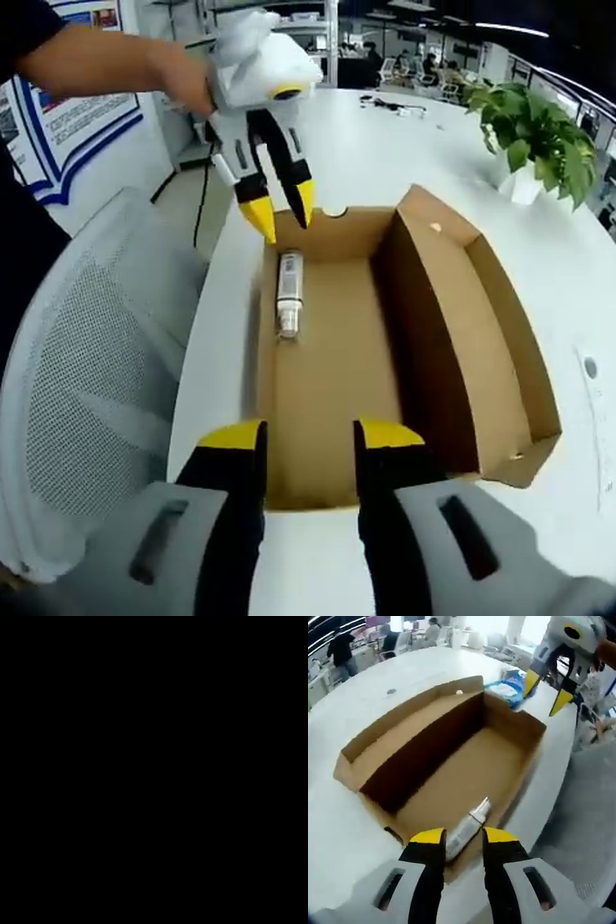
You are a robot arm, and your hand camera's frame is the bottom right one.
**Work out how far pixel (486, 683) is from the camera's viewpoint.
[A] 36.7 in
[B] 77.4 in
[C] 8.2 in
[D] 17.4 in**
D

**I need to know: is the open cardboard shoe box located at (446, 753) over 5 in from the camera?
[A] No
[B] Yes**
B

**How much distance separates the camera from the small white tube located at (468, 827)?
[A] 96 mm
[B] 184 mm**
B

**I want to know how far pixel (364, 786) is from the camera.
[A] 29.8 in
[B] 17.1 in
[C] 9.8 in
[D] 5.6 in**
D

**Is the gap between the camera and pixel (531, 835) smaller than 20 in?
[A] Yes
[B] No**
A

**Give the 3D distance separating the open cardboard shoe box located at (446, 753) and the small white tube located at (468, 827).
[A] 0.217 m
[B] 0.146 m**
B

